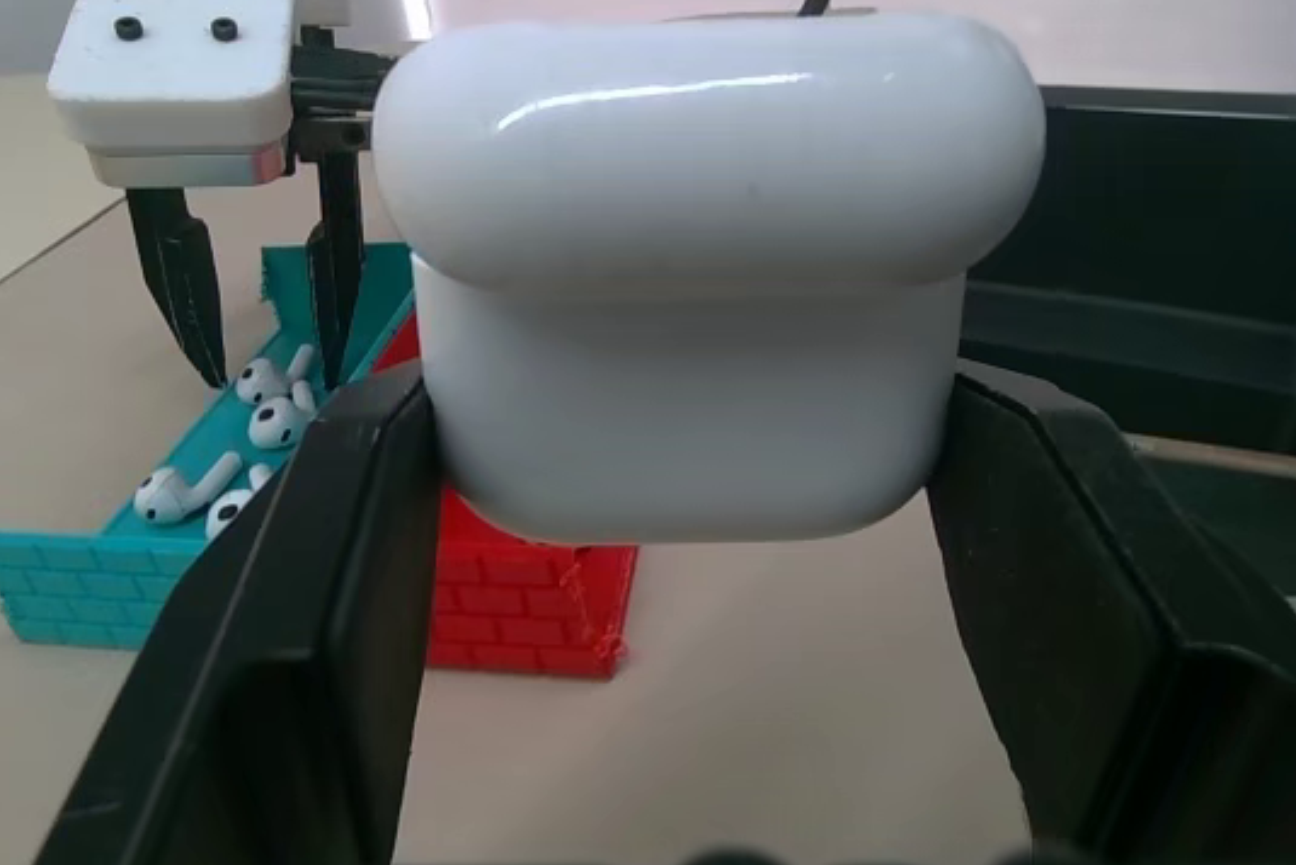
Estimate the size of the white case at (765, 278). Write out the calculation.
Physical size ≈ 4.5 cm
Opposite edges: (414, 289), (964, 272)
Size in pixels = √((964 - 414)² + (289 - 272)²) = 550 px
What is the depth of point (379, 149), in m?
0.072
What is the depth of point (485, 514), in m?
0.091
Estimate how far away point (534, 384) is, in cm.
8.3
